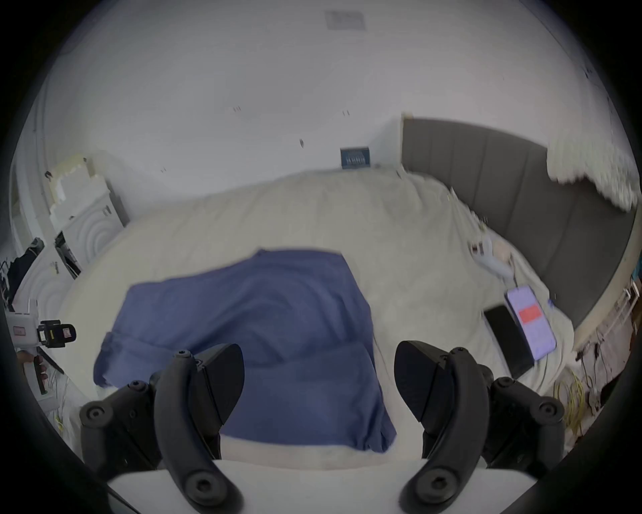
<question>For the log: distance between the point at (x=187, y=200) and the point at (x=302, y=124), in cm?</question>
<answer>Approx. 92.2 cm.</answer>
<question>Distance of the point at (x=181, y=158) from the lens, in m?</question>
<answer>Approx. 0.901 m.</answer>
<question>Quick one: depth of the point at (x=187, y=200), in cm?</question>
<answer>Approx. 108.4 cm.</answer>
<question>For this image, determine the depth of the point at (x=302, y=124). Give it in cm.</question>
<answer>Approx. 90.3 cm.</answer>
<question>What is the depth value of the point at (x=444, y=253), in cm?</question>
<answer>Approx. 38.0 cm.</answer>
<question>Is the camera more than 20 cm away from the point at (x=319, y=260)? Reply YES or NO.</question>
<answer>YES.</answer>
